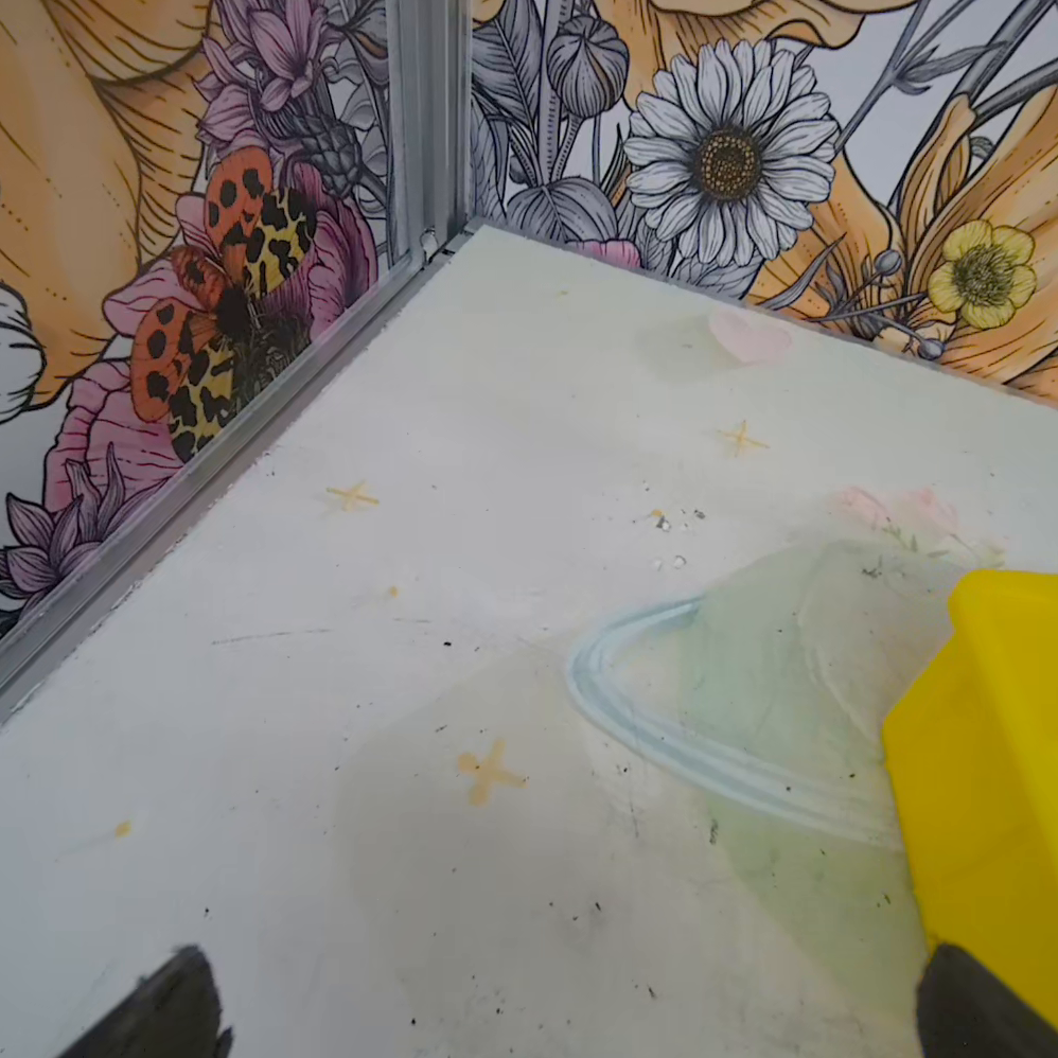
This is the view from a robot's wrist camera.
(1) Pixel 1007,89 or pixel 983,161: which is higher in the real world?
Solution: pixel 1007,89
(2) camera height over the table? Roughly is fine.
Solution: approximately 0.23 m
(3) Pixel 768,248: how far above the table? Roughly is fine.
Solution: approximately 0.02 m
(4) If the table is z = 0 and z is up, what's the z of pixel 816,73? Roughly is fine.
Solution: approximately 0.11 m
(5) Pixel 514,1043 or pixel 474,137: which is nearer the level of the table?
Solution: pixel 514,1043
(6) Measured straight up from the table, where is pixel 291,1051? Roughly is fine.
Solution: approximately 0.00 m
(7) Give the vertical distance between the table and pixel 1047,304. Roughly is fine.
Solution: approximately 0.04 m
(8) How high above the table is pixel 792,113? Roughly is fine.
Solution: approximately 0.09 m
